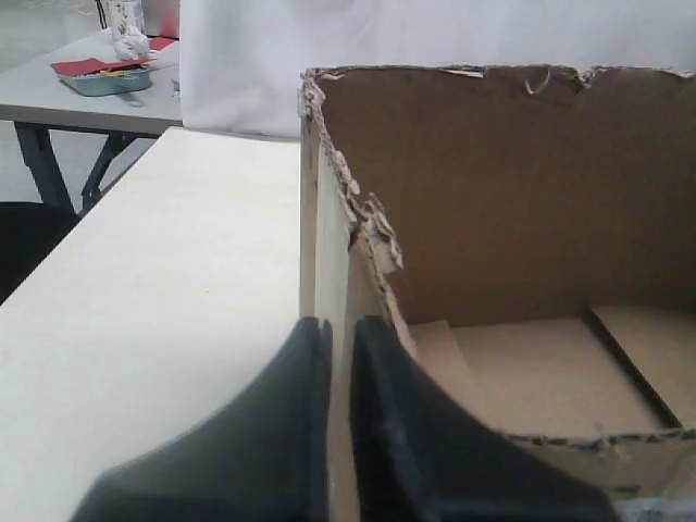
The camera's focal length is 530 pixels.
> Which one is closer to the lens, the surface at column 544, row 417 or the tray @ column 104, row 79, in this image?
The surface at column 544, row 417
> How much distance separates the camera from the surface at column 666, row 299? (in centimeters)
Around 38.6cm
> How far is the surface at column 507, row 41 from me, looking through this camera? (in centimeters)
Around 60.6cm
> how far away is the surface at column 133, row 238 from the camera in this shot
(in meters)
Around 0.490m
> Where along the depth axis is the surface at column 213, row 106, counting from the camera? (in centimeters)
Around 67.6cm
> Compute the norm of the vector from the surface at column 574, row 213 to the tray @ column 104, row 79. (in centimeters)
Around 73.7cm
